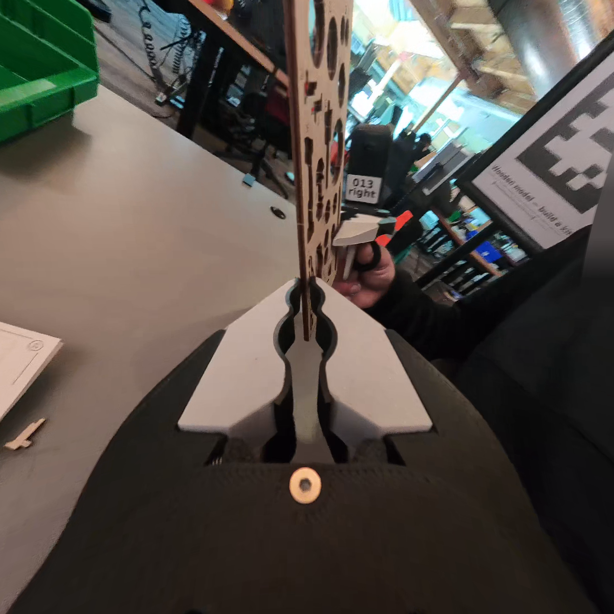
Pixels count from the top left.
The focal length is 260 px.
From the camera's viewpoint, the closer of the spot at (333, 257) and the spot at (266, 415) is the spot at (266, 415).
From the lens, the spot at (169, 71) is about 236.5 cm away.
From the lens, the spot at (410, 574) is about 3.9 cm away.
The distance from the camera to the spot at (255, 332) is 9.4 cm.
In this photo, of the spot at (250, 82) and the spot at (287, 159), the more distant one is the spot at (287, 159).
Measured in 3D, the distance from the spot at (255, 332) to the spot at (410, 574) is 7.2 cm.
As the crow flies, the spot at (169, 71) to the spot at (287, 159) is 136.2 cm.
